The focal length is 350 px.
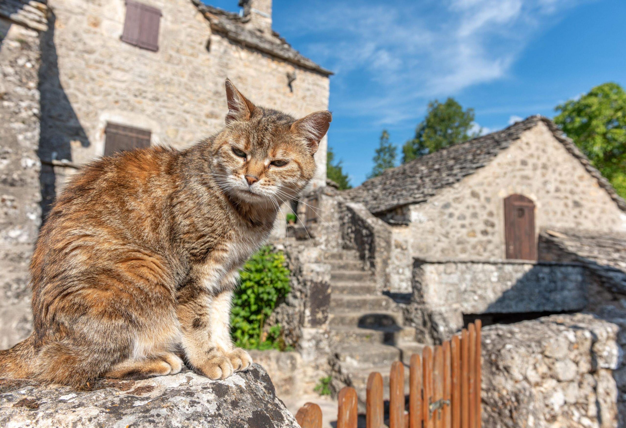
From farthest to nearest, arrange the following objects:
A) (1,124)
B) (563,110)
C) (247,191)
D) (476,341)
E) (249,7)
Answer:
(563,110)
(249,7)
(1,124)
(476,341)
(247,191)

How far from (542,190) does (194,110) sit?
35.0ft

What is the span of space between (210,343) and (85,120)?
8.21 m

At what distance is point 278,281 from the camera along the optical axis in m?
5.88

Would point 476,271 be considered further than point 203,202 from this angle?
Yes

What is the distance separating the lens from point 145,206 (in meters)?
1.75

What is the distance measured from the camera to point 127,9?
8.29 meters

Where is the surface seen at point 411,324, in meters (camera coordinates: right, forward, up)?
(1.79, 6.35, -2.00)

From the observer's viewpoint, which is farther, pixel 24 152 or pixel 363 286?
pixel 363 286

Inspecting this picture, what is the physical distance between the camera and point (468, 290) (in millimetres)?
6492

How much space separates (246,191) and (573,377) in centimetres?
386

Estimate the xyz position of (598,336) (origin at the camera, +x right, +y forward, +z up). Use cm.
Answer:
(306, 373, -131)

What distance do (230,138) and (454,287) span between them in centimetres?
545

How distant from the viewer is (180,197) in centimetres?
183

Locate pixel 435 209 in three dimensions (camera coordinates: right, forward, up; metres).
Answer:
(3.40, 9.63, 0.11)

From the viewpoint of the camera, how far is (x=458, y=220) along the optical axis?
991cm

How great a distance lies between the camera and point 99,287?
56.4 inches

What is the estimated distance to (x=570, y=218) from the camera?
11219 mm

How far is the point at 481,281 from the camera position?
666 cm

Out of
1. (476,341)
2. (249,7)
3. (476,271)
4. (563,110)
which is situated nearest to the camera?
(476,341)

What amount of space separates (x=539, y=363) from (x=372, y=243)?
535 cm

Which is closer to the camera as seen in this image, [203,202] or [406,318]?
[203,202]

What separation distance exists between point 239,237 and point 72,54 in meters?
8.46
